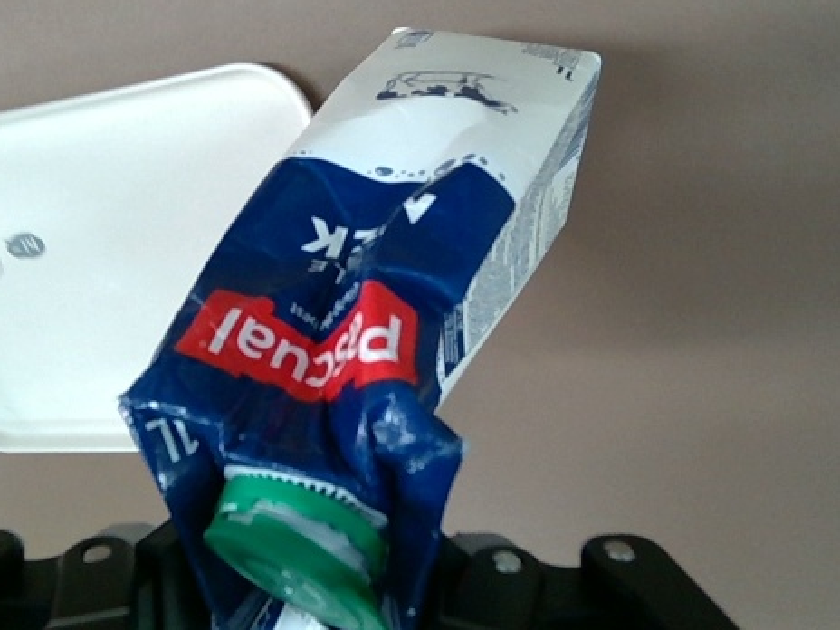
**Question:** how wide would u say the green cap is
**Answer:** My estimate is 1.0 in.

**Question:** If I'm looking through this camera, how far away is the green cap?
**Answer:** 3.8 in or so.

